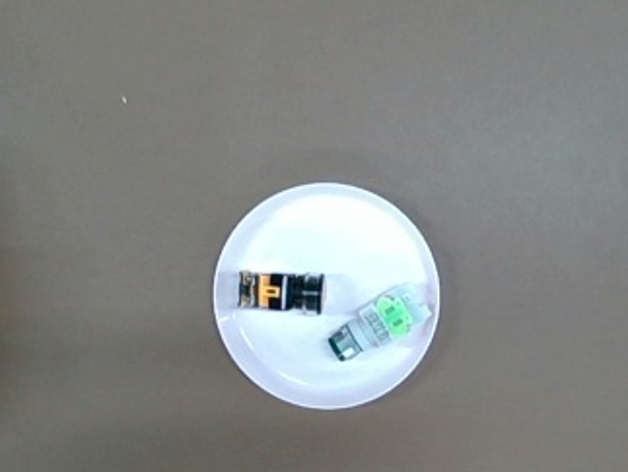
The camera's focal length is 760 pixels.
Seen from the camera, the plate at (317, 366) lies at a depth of 62.4 cm.
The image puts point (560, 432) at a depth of 60.2 cm.
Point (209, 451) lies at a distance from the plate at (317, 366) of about 12.1 cm.
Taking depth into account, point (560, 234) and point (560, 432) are 16.6 cm apart.
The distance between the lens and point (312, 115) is 63.0 cm.
